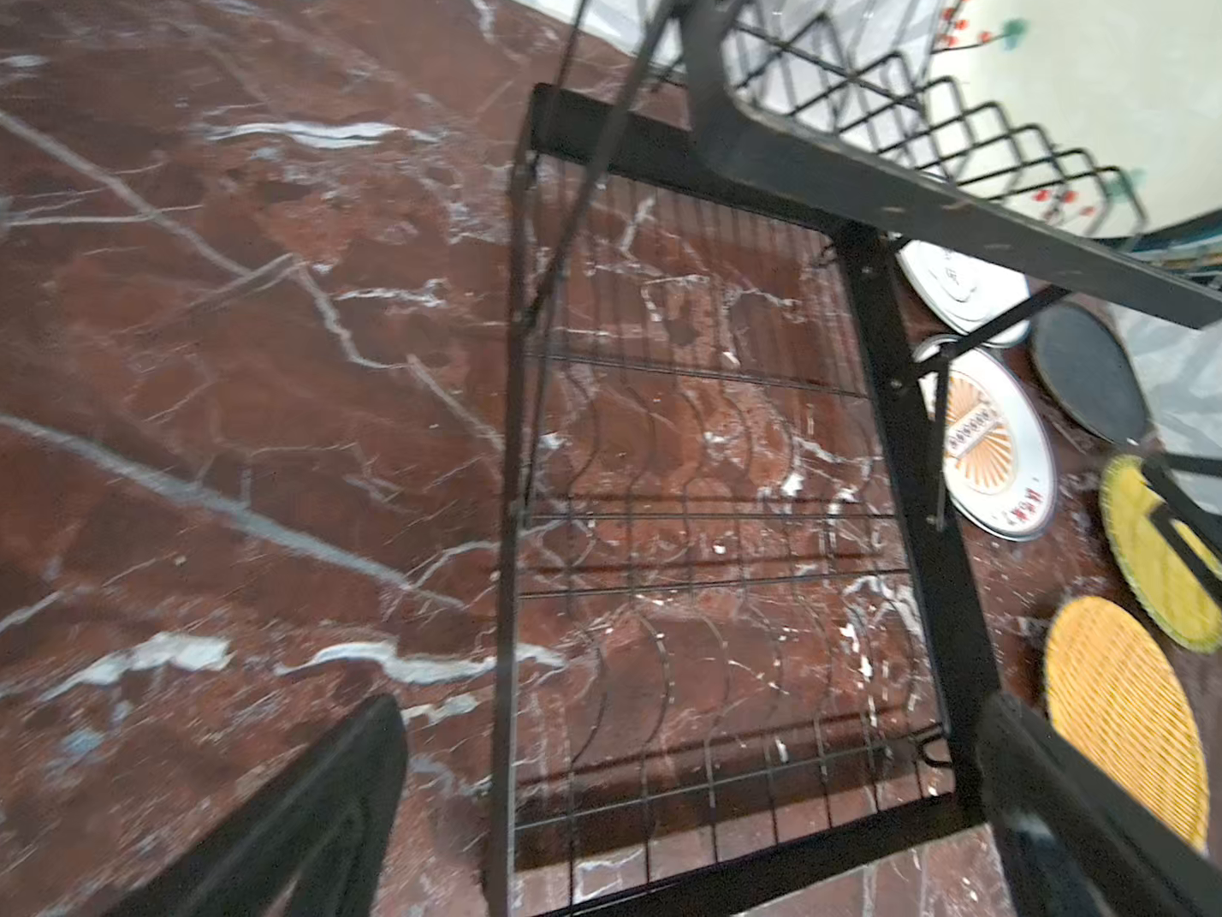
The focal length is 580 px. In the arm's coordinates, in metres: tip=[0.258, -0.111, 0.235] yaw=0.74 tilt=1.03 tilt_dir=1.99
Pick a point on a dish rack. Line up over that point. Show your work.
Dish rack: at (750, 672)
Going straight down, the gripper lands at: (475, 727)
Gap right in the picture ≈ 0.155 m
Gap up in the picture ≈ 0.027 m
Picture right, in the arm's axes = (cos(yaw), sin(yaw)) = (cos(0.74), sin(0.74)) = (0.738, 0.674)
Picture up, in the arm's axes = (-sin(yaw), cos(yaw)) = (-0.674, 0.738)
Move = gap right × picture right + gap up × picture up = 0.155 × (0.738, 0.674) + 0.027 × (-0.674, 0.738) = (0.096, 0.124) m
Target = tip + move = (0.258, -0.111) + (0.096, 0.124) = (0.354, 0.013) m
Length of the move = √(0.096² + 0.124²) = 0.157 m
Lined up to begin with (within 0.02 m)? 0.157 ≥ 0.02, so no
